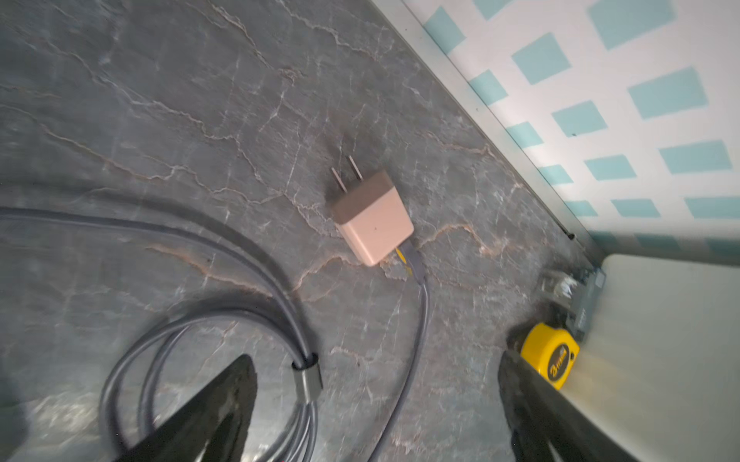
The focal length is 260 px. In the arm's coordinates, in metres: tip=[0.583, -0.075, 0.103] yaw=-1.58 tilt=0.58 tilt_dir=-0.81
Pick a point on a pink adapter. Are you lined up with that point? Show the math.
Pink adapter: pixel (372, 218)
Going straight down, the gripper lands at: (319, 295)
Gap right in the image ≈ 0.028 m
Gap up in the image ≈ 0.049 m
Image right, in the arm's axes = (cos(yaw), sin(yaw)) = (cos(-1.58), sin(-1.58)) = (-0.009, -1.000)
Image up, in the arm's axes = (-sin(yaw), cos(yaw)) = (1.000, -0.009)
Move = gap right × image right + gap up × image up = 0.028 × (-0.009, -1.000) + 0.049 × (1.000, -0.009) = (0.049, -0.028) m
Target = tip + move = (0.583, -0.075) + (0.049, -0.028) = (0.632, -0.103) m
Length of the move = √(0.049² + (-0.028)²) = 0.056 m
Lined up (within 0.02 m)? 0.056 ≥ 0.02, so no
